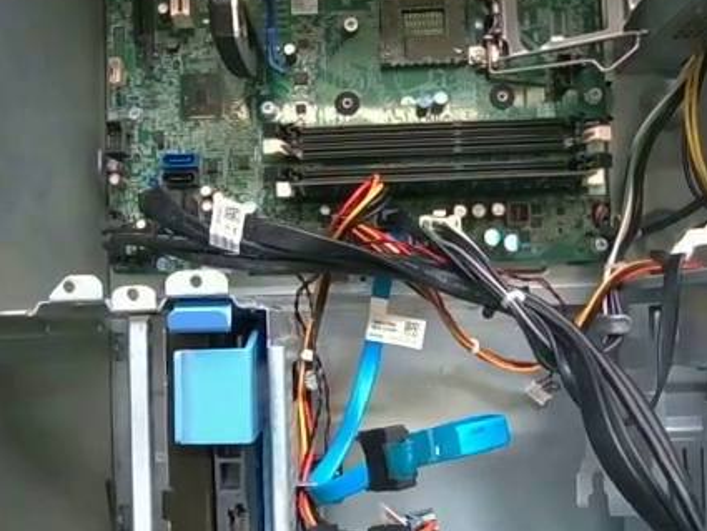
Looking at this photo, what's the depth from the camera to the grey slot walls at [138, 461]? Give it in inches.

Approx. 7.0 inches

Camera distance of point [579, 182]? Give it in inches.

Approx. 12.6 inches

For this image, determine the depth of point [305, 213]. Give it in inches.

Approx. 12.7 inches

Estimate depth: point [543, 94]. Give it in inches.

Approx. 12.9 inches

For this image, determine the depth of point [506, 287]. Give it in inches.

Approx. 10.1 inches

